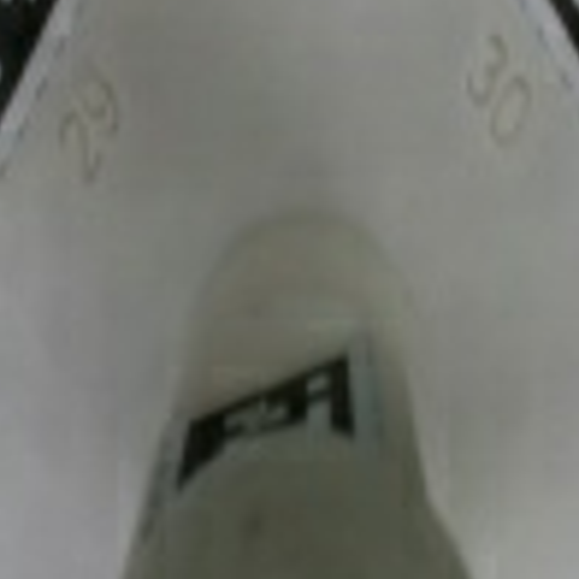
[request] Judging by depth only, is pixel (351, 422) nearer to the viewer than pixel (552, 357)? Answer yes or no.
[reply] Yes.
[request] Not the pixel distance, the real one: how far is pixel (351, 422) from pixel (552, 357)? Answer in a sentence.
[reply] I get 57 mm.
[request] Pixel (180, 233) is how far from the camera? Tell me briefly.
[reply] About 144 mm from the camera.
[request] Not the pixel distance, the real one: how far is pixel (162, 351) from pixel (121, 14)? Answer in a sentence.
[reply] It's about 29 mm.
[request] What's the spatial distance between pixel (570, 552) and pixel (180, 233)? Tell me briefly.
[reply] Around 69 mm.
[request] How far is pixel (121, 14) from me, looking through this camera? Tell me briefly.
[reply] Looks like 139 mm.
